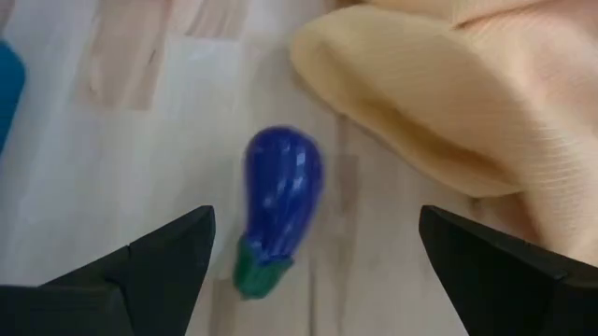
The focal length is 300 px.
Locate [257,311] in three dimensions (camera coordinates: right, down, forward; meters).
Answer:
(-0.018, 0.064, 0.135)

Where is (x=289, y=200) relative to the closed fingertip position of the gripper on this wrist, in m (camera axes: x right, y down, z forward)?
(-0.014, -0.005, 0.014)

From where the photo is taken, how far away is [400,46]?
0.130m

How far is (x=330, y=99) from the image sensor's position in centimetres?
16.2

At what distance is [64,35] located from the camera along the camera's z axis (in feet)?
0.554

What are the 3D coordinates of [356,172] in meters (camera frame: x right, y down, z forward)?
(0.030, 0.003, 0.157)

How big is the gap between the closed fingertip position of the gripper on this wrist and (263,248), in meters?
0.029

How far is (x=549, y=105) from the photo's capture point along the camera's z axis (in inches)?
5.89

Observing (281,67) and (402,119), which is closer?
(402,119)

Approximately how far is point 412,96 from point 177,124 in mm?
116

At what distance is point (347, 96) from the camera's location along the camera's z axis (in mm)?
158

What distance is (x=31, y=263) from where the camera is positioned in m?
0.135

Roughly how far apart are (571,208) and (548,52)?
79 mm

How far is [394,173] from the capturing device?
15.8cm

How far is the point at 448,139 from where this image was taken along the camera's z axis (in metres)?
0.135

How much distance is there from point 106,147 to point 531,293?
0.573 ft

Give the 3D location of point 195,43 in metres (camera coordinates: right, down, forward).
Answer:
(-0.058, -0.071, 0.173)

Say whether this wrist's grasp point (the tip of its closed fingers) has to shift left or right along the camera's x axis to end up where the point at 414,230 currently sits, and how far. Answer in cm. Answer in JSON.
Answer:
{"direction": "right", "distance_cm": 4.7}

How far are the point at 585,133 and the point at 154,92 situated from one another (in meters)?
0.215

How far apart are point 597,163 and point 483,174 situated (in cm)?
4.4

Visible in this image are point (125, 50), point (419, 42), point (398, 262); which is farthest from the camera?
point (125, 50)

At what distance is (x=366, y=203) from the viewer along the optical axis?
6.01 inches

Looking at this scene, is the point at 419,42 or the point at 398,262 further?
the point at 398,262

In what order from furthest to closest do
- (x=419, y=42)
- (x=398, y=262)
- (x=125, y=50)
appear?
(x=125, y=50) → (x=398, y=262) → (x=419, y=42)

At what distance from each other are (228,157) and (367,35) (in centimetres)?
8.9

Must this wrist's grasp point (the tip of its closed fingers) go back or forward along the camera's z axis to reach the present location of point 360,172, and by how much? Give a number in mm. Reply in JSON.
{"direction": "forward", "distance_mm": 48}

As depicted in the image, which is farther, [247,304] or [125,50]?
[125,50]
